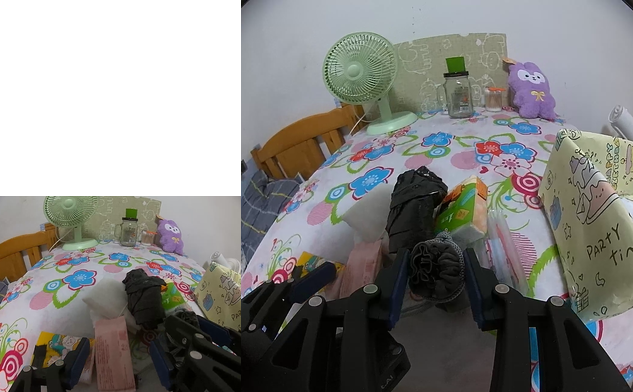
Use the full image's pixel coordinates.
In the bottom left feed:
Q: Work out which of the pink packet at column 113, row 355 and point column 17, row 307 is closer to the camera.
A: The pink packet at column 113, row 355
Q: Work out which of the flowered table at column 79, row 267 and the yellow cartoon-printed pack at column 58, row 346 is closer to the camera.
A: The yellow cartoon-printed pack
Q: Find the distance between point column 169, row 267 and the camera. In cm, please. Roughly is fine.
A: About 37 cm
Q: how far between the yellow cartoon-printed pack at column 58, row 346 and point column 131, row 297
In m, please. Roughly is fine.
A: About 0.11 m
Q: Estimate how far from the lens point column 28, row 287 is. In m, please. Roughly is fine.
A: About 0.24 m
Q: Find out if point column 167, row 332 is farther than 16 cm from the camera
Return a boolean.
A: False
